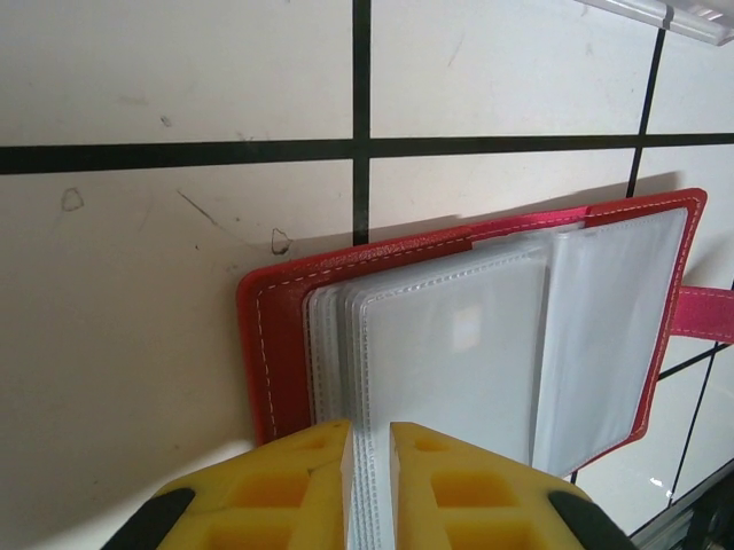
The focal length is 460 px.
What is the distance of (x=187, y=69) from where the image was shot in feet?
0.238

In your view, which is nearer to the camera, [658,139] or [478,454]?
[478,454]

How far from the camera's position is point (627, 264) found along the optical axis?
139 mm

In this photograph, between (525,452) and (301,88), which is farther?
(525,452)

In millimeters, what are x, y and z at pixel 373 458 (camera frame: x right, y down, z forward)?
(2, 40, 101)

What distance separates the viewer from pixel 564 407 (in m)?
0.146

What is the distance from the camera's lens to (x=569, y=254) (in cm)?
12.2

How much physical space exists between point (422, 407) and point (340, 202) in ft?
0.164

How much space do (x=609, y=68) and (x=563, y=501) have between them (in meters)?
0.114

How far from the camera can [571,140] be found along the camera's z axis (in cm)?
12.3

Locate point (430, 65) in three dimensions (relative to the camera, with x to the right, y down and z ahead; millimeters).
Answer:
(14, -44, 95)

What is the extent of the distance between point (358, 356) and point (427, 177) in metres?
0.043

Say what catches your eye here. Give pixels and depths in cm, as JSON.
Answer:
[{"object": "card holder", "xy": [459, 311], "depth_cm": 10.2}]

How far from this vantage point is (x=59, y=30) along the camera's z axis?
6.3 cm

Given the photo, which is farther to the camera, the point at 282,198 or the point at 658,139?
the point at 658,139

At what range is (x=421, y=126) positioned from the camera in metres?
0.098

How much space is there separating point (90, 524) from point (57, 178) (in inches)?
2.57

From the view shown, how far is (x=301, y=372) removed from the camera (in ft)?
0.308
